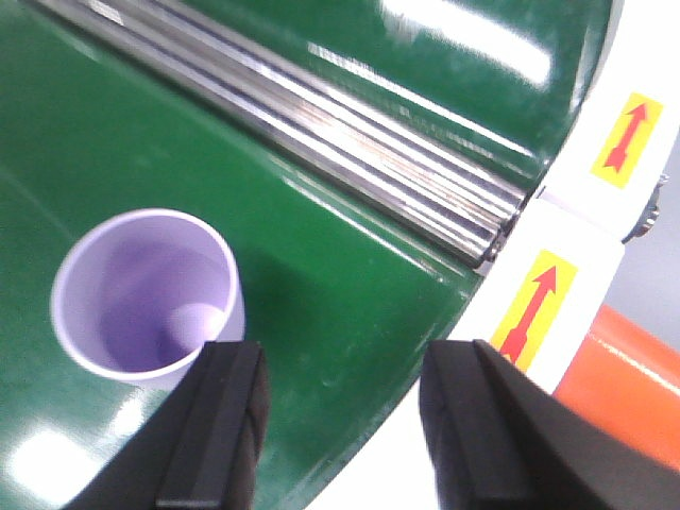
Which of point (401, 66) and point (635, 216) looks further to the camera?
point (401, 66)

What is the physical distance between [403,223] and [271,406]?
14.5 cm

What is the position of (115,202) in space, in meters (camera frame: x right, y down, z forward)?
(-0.150, -0.023, 0.354)

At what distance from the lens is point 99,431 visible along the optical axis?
29.9 centimetres

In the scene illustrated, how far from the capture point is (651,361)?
0.991 ft

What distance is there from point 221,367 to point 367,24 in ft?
1.248

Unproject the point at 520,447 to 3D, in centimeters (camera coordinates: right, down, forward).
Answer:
(3.3, 3.8, 9.6)

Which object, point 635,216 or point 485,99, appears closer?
point 635,216

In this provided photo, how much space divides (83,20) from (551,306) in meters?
0.400

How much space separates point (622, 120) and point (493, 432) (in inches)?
13.15

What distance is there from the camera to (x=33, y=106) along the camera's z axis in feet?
1.256

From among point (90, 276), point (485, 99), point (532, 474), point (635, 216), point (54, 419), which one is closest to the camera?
point (532, 474)

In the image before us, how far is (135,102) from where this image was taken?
15.20 inches

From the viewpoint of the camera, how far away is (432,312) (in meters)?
0.327

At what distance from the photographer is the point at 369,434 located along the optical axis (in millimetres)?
300

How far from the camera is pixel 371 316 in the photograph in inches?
12.83

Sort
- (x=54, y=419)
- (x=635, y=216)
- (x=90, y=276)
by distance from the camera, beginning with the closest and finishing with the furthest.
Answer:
(x=90, y=276) < (x=54, y=419) < (x=635, y=216)

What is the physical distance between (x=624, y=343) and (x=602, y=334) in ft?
0.040

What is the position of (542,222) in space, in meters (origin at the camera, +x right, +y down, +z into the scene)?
(0.122, -0.009, 0.314)

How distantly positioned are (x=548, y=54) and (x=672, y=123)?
0.349ft

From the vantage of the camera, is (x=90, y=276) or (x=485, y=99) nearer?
(x=90, y=276)

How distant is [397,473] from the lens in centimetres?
24.6

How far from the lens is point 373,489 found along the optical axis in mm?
244
